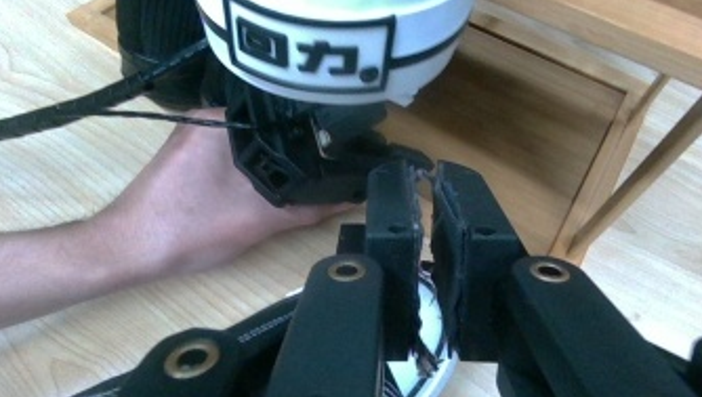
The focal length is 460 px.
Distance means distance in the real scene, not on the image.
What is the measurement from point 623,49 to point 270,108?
14.5 centimetres

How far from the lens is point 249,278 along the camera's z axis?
0.290m

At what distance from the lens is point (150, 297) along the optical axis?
11.23 inches

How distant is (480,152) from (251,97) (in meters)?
0.188

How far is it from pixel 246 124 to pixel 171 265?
83mm

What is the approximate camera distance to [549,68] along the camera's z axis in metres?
0.382

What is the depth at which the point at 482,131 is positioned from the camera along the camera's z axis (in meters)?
0.347

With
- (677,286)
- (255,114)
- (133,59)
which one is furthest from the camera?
(133,59)

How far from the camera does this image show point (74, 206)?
318mm

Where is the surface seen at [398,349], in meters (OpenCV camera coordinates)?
(0.009, 0.027, 0.083)

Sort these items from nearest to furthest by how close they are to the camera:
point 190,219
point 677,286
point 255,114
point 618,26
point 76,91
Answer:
1. point 618,26
2. point 255,114
3. point 190,219
4. point 677,286
5. point 76,91

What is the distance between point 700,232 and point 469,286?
1.036 feet

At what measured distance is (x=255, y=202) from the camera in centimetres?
24.2

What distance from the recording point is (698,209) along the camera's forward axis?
312mm

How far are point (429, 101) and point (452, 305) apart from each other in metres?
0.299

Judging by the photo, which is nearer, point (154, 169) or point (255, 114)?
point (255, 114)

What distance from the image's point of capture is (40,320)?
0.278m

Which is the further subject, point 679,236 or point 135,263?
point 679,236

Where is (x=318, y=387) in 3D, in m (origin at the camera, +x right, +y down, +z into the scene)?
(-0.004, 0.021, 0.052)

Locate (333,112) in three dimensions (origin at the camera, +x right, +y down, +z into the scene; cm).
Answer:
(-0.8, -4.0, 21.2)

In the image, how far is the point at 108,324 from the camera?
277 millimetres

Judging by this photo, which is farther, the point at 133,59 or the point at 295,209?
the point at 133,59

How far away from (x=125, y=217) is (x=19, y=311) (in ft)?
0.194
